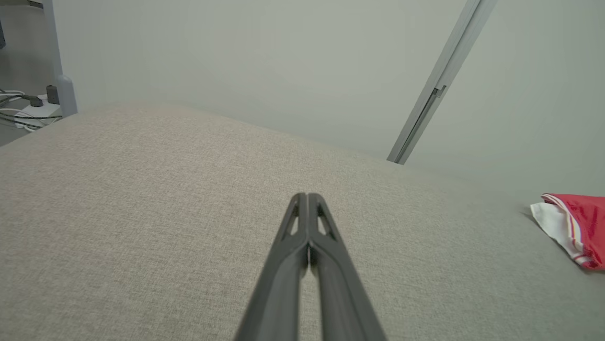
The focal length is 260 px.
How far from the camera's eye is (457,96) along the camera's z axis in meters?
0.695

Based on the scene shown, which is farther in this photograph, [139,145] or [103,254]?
[139,145]

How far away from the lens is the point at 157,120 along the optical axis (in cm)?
38.8

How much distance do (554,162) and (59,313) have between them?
114.3 centimetres

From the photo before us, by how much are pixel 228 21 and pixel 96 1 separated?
0.312 metres

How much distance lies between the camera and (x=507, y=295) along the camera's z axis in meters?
0.252

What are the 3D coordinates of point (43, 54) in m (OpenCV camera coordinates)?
(-1.538, -0.690, 1.491)

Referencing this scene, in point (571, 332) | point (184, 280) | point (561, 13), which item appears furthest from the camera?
point (561, 13)

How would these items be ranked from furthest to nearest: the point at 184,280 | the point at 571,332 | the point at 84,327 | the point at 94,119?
1. the point at 94,119
2. the point at 571,332
3. the point at 184,280
4. the point at 84,327

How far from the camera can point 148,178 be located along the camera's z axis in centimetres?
26.6

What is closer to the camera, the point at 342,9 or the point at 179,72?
the point at 342,9

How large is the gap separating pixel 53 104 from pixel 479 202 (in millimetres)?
1498

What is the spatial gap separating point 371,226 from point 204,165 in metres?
0.204

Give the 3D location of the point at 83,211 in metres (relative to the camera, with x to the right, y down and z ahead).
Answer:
(-0.180, 0.034, 0.214)

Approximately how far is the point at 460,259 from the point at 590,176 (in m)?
0.944

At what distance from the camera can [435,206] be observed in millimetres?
362

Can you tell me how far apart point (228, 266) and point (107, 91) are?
0.770m

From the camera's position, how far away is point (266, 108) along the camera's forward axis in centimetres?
72.6

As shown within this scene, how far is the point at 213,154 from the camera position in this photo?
33.3cm

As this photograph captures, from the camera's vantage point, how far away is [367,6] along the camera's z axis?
1.908 feet

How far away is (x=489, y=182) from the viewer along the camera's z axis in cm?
83.1

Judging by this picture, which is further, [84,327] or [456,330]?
[456,330]

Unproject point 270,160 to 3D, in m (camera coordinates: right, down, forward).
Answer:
(-0.044, -0.013, 0.356)
